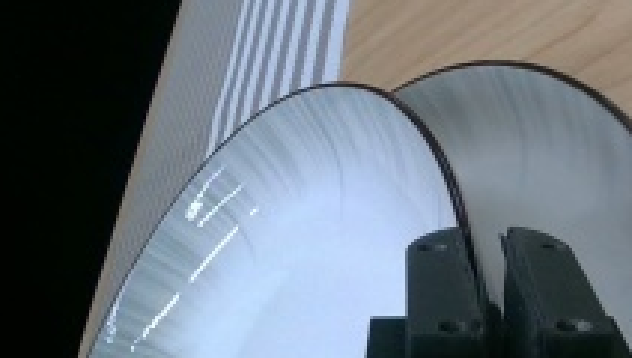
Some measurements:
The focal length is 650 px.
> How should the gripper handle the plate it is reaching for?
Grip it gently but firmly by the rim and keep it from knocking against the other plate.
> Could you estimate how far the spot at [260, 249] is from the camera? Round it. Answer in a sentence.
Seen from the camera, the spot at [260, 249] lies at a depth of 21 centimeters.
> Which of these two is further from the camera: the point at [260, 290], the spot at [347, 4]? Answer in a sentence.
Comparing the point at [260, 290] with the spot at [347, 4], the object at greater depth is the spot at [347, 4].
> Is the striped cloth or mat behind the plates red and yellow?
No, it's grey and white.
> How much distance separates the camera from the spot at [153, 281]? Round it. Answer in a sentence.
In camera coordinates, the spot at [153, 281] has a depth of 23 centimeters.
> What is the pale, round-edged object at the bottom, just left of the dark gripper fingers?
A white plate with a dark rim
> Less than 40 centimeters between the lens and the spot at [269, 269]? Reply YES or NO.
YES
